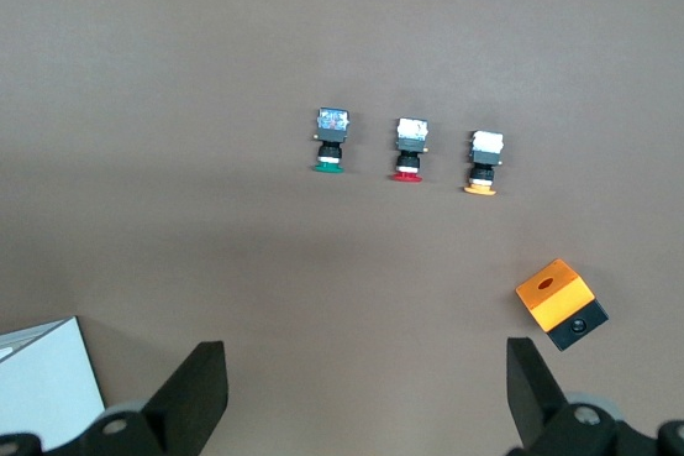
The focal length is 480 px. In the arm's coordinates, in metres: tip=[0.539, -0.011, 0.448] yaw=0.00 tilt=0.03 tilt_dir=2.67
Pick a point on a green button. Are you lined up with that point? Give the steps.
Green button: at (330, 140)
Going straight down, the gripper lands at: (395, 183)
Offset right in the image ≈ -0.077 m
Offset up in the image ≈ 0.058 m
Image right, in the arm's axes = (cos(yaw), sin(yaw)) = (cos(0.00), sin(0.00)) = (1.000, 0.000)
Image up, in the arm's axes = (-sin(yaw), cos(yaw)) = (0.000, 1.000)
Move = offset right × image right + offset up × image up = -0.077 × (1.000, 0.000) + 0.058 × (0.000, 1.000) = (-0.077, 0.058) m
New position = tip + move = (0.539, -0.011) + (-0.077, 0.058) = (0.462, 0.047) m
Length of the move = √((-0.077)² + 0.058²) = 0.096 m
Lined up (within 0.02 m)? 0.096 ≥ 0.02, so no
